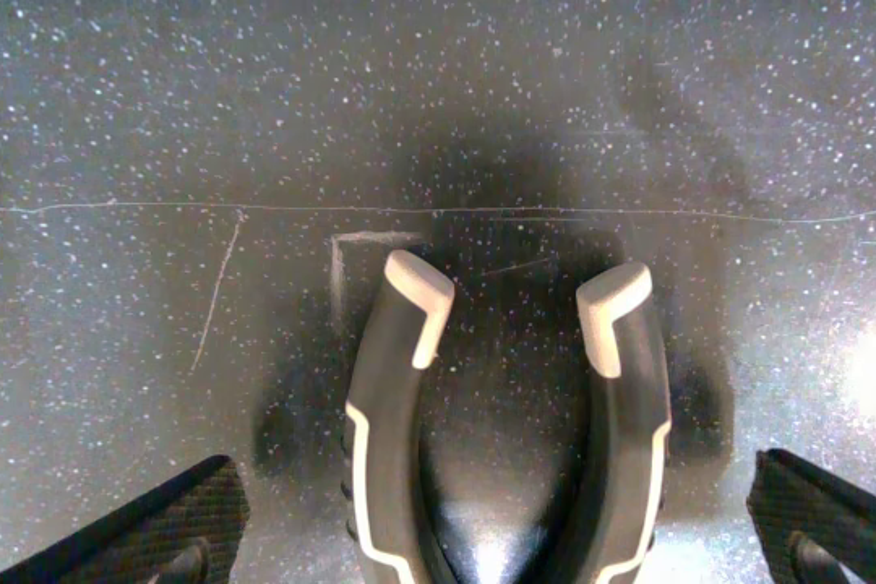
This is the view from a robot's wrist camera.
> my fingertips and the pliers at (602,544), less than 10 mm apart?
no
